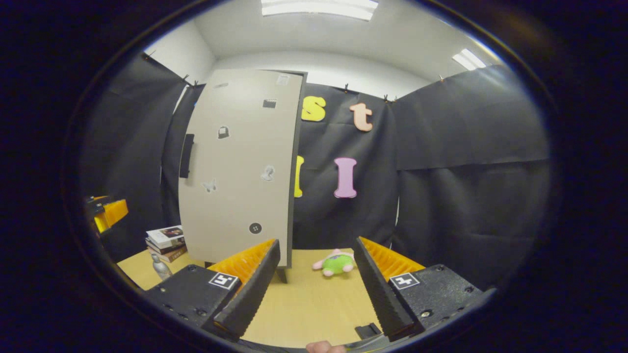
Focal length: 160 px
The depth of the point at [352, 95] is 1.07 m.
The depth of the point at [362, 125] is 1.05 m.
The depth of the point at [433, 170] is 0.78 m.
